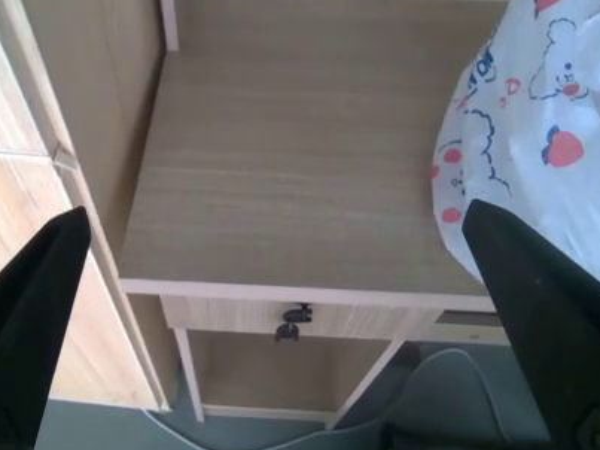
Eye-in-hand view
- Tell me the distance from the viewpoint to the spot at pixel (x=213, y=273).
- 17.5 in
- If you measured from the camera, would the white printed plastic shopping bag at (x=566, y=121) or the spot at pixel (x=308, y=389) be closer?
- the white printed plastic shopping bag at (x=566, y=121)
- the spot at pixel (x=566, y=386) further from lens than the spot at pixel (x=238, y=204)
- no
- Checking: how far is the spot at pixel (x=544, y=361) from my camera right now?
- 4.1 in
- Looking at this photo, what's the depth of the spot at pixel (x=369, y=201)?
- 20.3 in
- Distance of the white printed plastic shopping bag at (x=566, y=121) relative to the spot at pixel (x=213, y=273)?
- 11.8 in
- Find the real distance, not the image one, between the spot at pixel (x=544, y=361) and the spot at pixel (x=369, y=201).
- 16.4 in
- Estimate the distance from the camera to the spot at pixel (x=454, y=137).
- 20.3 in
